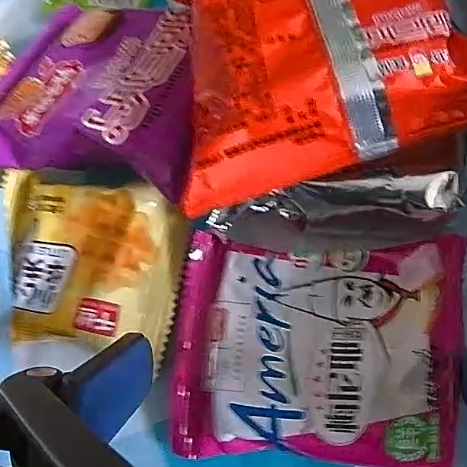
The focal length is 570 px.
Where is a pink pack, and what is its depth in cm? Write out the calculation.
Position in the image: (333, 357)
Opposite edges: (312, 456), (325, 253)
Span in pixels = sqrt((325 - 312)^2 + (456 - 253)^2) = 203 px
Actual span ≈ 5.9 cm
Distance from the camera = focal length * actual span / span in pixels = 570 * 5.9 / 203 = 16.6 cm
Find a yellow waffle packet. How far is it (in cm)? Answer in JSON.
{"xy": [101, 253], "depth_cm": 18.2}
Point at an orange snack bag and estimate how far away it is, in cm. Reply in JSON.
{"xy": [330, 57], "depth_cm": 14.5}
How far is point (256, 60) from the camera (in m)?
0.15
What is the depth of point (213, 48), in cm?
15.8
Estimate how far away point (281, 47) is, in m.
0.15
